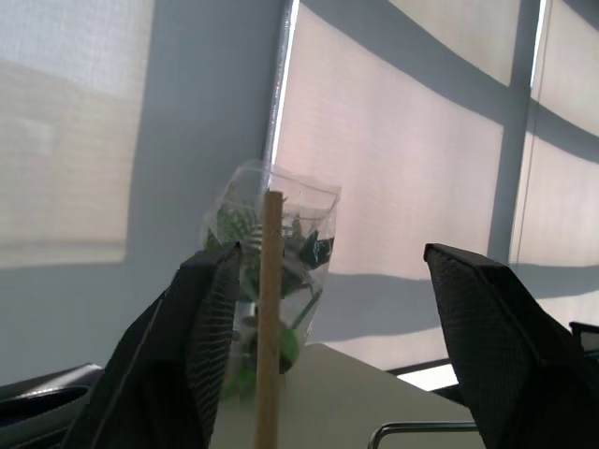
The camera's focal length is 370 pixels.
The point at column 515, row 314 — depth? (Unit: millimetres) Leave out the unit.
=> 67
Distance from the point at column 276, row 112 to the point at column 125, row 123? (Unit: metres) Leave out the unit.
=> 0.337
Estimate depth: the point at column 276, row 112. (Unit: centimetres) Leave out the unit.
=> 86.2
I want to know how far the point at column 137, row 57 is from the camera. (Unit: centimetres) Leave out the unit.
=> 66.9
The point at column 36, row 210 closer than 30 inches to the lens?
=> Yep.
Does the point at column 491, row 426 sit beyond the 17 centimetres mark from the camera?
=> Nope.
